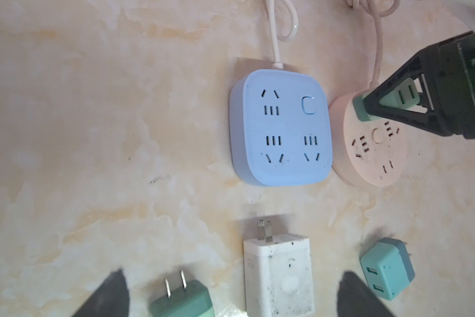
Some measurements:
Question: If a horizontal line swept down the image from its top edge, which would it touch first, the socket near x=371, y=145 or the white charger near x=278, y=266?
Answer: the socket

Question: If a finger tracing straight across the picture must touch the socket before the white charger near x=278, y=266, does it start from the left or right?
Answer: right

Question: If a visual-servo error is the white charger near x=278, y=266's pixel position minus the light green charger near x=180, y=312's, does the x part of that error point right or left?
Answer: right

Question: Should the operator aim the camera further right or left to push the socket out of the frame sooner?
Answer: left

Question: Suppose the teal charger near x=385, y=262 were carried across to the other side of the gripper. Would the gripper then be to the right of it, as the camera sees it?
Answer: yes

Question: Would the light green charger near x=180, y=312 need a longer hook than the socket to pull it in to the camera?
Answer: no

